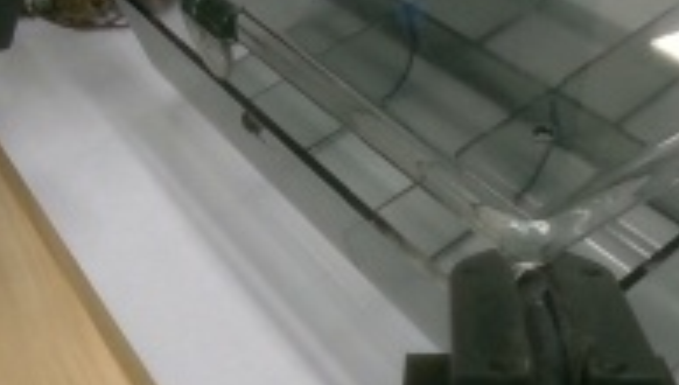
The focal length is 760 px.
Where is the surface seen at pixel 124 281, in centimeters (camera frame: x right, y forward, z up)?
(-5.5, 20.7, -2.4)

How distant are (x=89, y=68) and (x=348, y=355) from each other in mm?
163

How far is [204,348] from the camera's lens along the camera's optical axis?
0.607ft

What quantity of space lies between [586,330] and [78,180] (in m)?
0.196

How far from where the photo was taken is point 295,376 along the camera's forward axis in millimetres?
172

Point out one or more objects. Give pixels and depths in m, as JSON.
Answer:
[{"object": "small dark latch", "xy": [208, 8], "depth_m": 0.193}]

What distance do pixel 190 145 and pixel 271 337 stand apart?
0.081 m

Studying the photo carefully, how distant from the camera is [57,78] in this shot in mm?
285

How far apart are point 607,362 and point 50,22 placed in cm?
29.1

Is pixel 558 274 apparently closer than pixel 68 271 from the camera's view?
Yes

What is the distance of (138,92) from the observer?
26.7cm

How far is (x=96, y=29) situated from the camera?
303 millimetres

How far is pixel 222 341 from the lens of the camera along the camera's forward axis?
0.606 ft

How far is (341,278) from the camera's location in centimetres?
18.8

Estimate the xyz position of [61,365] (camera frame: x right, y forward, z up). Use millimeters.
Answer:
(-75, 218, -48)

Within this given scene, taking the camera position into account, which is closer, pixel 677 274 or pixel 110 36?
pixel 677 274

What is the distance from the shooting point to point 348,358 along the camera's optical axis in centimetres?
17.2

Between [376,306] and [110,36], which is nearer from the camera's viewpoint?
[376,306]
